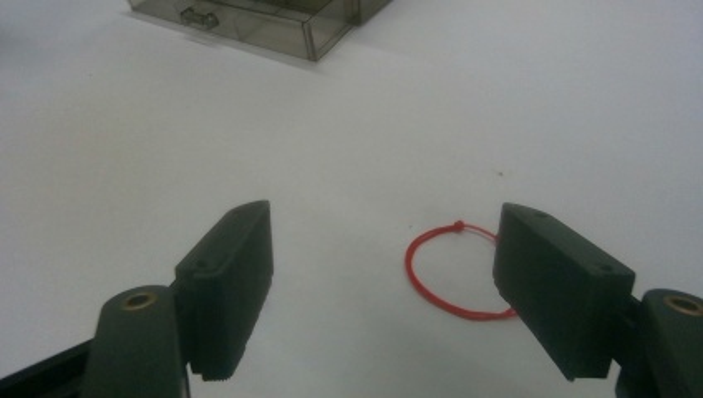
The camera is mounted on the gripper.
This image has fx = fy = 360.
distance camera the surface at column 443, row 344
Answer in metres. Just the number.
0.146
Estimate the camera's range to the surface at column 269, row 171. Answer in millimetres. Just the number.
211
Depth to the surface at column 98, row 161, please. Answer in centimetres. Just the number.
22.6
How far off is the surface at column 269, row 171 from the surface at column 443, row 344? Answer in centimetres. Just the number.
13.1
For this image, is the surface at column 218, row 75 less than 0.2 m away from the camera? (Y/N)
N
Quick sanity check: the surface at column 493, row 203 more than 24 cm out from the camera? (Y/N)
N
